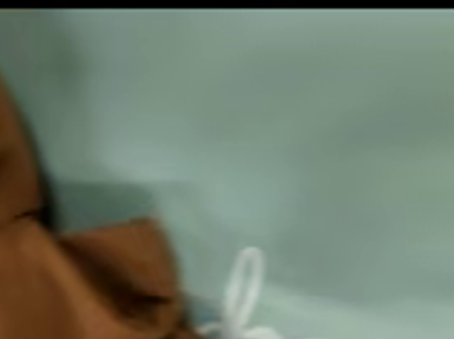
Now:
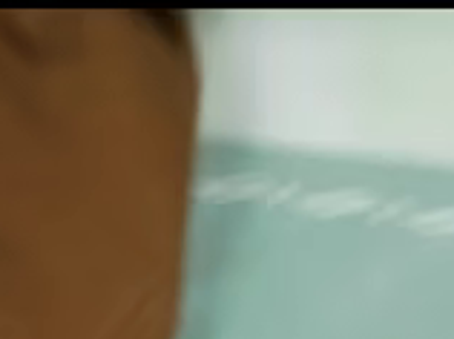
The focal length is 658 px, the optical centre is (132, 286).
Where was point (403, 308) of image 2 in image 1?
out of view
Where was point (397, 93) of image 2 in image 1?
out of view
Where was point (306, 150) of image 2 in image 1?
out of view
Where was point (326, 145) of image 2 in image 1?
out of view
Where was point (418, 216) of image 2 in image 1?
out of view
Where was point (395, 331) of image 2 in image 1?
out of view
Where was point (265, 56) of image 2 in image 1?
out of view
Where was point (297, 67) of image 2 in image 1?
out of view
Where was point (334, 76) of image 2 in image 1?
out of view
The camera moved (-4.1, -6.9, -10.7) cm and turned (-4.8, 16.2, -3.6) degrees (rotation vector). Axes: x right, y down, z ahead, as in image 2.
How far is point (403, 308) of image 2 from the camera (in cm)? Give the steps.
In image 1: out of view, so can't triangulate
Depth by eye ≈ 23.7 cm
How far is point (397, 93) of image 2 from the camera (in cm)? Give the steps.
In image 1: out of view, so can't triangulate
Depth by eye ≈ 21.1 cm
